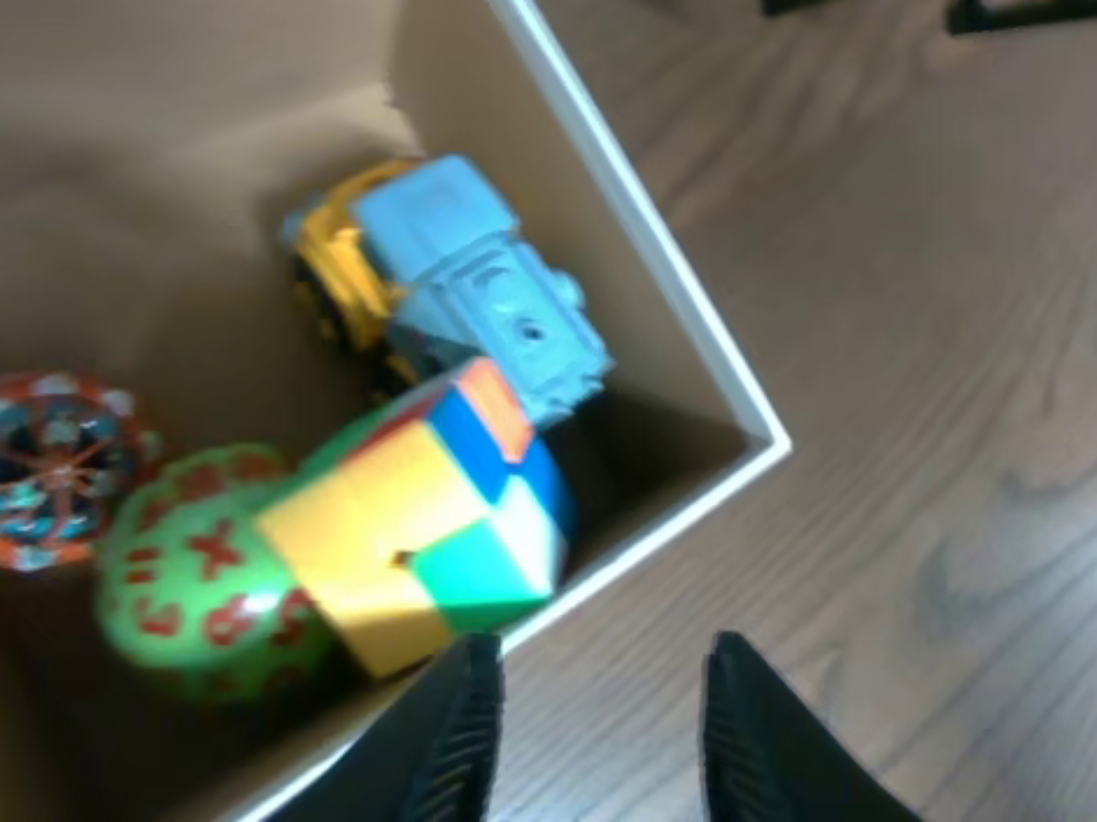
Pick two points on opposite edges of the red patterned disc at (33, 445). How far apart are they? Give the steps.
Real span: about 4.8 cm
Edge pixels: (3, 566), (51, 374)
Span in pixels = sqrt((51 - 3)^2 + (566 - 374)^2) = 198 px
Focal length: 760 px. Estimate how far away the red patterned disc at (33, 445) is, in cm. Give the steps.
Depth = focal length * real span / span in pixels = 760 * 4.8 / 198 = 18.4 cm
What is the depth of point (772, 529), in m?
0.308
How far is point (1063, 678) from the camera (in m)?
0.346
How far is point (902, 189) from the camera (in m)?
0.384
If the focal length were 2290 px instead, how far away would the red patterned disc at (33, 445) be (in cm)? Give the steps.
Depth = focal length * real span / span in pixels = 2290 * 4.8 / 198 = 55.5 cm
